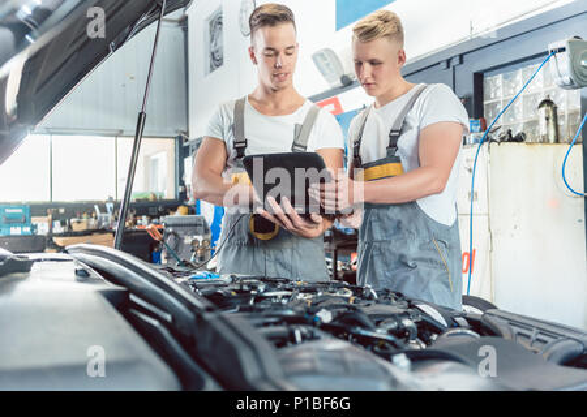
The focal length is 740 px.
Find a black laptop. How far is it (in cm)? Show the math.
Location: (287, 177)
Opposite edges: (244, 167), (329, 180)
Span in pixels = √((329 - 244)² + (180 - 167)²) = 86 px
True span ≈ 24.4 cm
Depth = focal length × true span / span in pixels = 740 × 24.4 / 86 = 210.0 cm
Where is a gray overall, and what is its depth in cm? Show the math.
Location: (406, 240)
Opposite edges: (364, 112), (435, 302)
Span in pixels = √((435 - 364)² + (302 - 112)²) = 203 px
True span ≈ 64.2 cm
Depth = focal length × true span / span in pixels = 740 × 64.2 / 203 = 234.0 cm
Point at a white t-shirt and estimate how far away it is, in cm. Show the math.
Location: (408, 141)
Opposite edges: (397, 98), (450, 224)
Span in pixels = √((450 - 397)² + (224 - 98)²) = 137 px
True span ≈ 43.5 cm
Depth = focal length × true span / span in pixels = 740 × 43.5 / 137 = 235.0 cm
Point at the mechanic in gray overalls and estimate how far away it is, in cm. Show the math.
Location: (402, 172)
Opposite edges: (384, 11), (418, 297)
Span in pixels = √((418 - 384)² + (297 - 11)²) = 288 px
True span ≈ 91.7 cm
Depth = focal length × true span / span in pixels = 740 × 91.7 / 288 = 235.6 cm
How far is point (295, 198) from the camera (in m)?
2.149
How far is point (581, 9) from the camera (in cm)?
349.3
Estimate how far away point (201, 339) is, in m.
1.290
